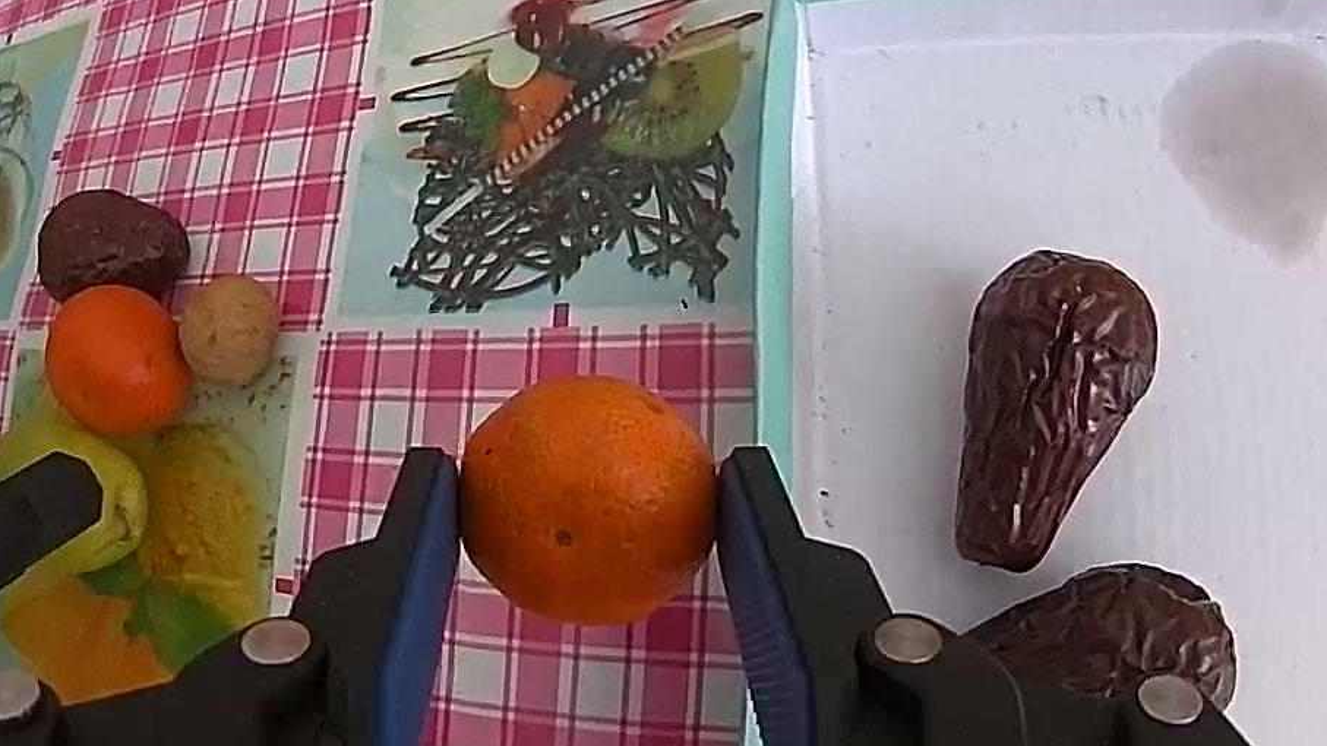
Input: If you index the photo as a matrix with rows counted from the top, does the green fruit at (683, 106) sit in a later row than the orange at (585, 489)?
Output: No
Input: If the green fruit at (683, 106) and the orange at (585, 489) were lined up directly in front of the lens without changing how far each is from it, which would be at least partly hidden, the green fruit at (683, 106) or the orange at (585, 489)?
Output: The green fruit
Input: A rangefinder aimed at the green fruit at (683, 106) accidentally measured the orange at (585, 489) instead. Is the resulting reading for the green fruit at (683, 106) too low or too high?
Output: Too low
